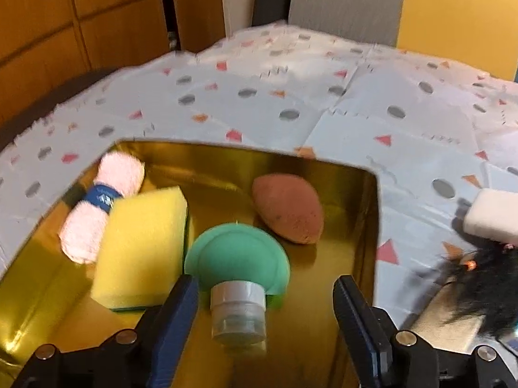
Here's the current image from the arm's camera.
the brown pouf width, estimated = 0.052 m
depth to the brown pouf = 0.224 m
